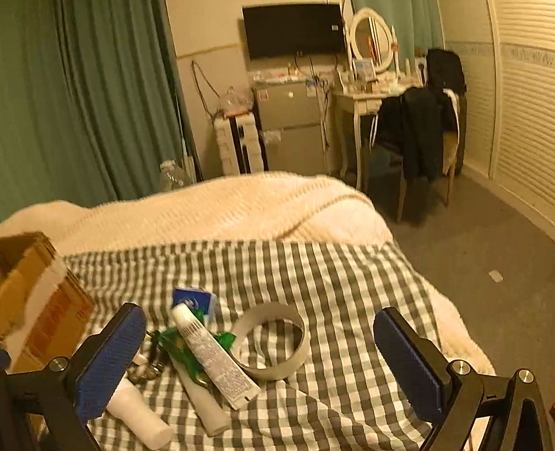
Input: Please compute the straight-line distance between the checked sheet at (350, 284) and the point at (227, 57). Answer in a sentence.
Output: The Euclidean distance from the checked sheet at (350, 284) to the point at (227, 57) measures 198.9 cm.
Input: What is the distance between the blue carton at (194, 300) and the printed tube at (212, 356), measured point to point? Answer in a sentence.
Output: As the crow flies, the blue carton at (194, 300) to the printed tube at (212, 356) is 8.5 cm.
Input: How far does the camera sit from the blue carton at (194, 300)? Answer in a sentence.
Output: The z-distance from the camera to the blue carton at (194, 300) is 30.1 cm.
Input: Taking depth into account, what's the distance between the point at (113, 71) and the point at (327, 431)? Answer in a sentence.
Output: The 3D distance between the point at (113, 71) and the point at (327, 431) comes to 243.9 cm.
Input: I need the depth offset of the checked sheet at (350, 284) relative to the printed tube at (212, 356), please. Answer in a sentence.
Output: Depth-wise, the checked sheet at (350, 284) exceeds the printed tube at (212, 356) by 6.2 cm.
Input: Quick one: depth of the point at (327, 431)? Answer in a sentence.
Output: The point at (327, 431) lies at roughly 18.4 cm from the camera.
Input: Quick check: how far is the point at (101, 280) from the point at (401, 122)? Answer in a sentence.
Output: The vector from the point at (101, 280) to the point at (401, 122) has a length of 140.3 cm.
